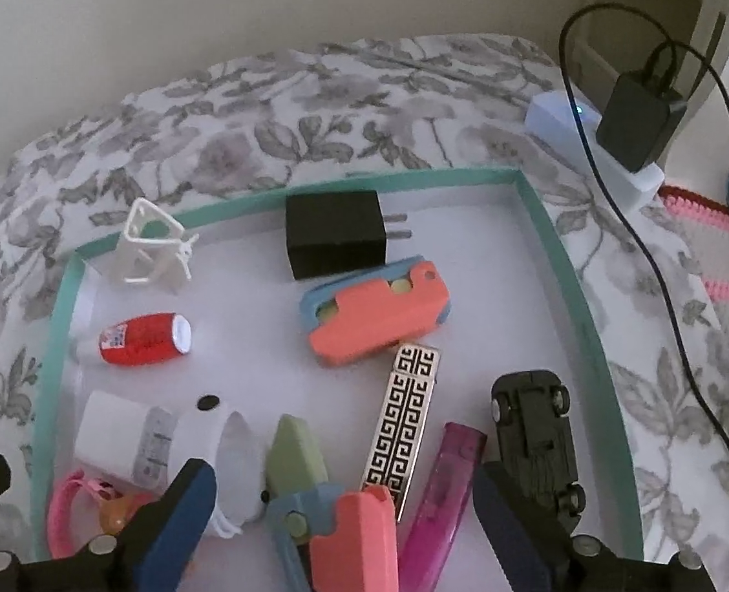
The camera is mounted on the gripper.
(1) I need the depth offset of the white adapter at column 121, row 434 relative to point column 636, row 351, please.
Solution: -3.8 cm
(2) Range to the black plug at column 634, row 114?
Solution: 19.6 cm
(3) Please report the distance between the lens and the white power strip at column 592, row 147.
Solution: 24.0 cm
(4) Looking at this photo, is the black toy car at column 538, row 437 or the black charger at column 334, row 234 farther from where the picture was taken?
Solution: The black charger
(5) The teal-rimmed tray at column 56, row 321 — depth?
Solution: 18.9 cm
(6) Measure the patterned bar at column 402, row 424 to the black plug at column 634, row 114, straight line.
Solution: 24.2 cm
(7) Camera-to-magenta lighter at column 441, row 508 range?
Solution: 14.5 cm
